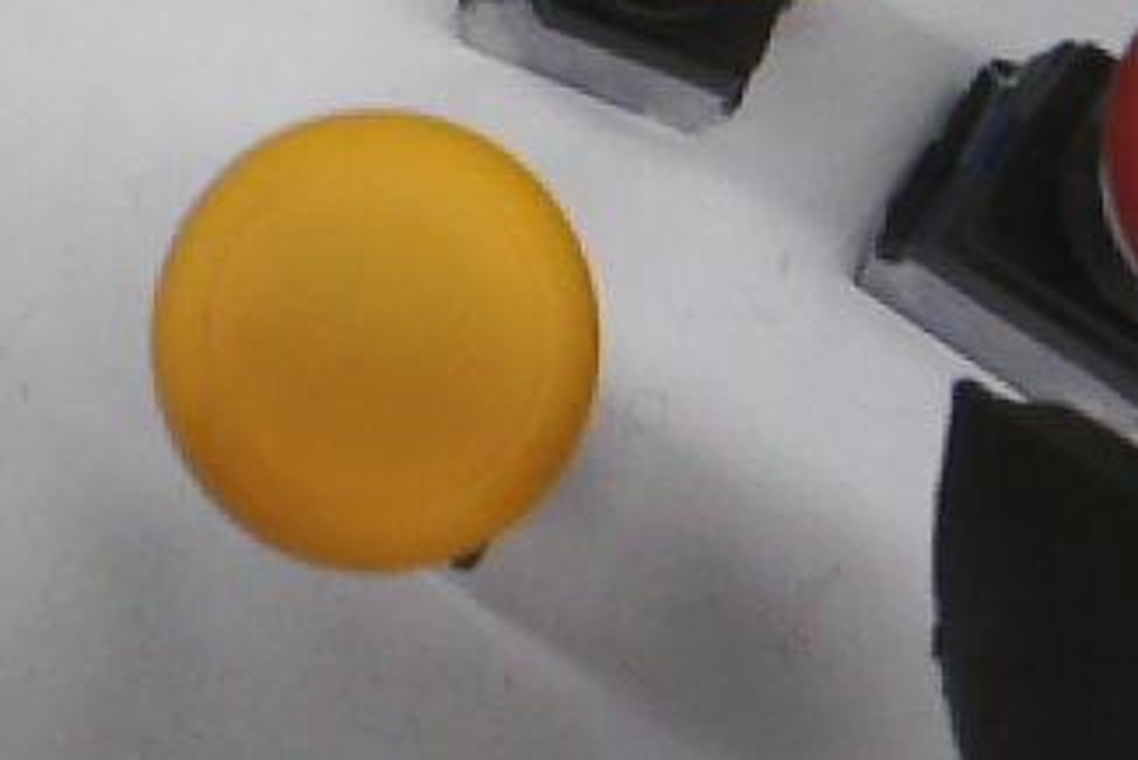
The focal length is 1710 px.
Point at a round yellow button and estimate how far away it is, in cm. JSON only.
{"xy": [372, 330], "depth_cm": 14.4}
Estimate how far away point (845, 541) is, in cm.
21.5
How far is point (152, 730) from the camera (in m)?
0.208
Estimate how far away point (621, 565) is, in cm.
21.3
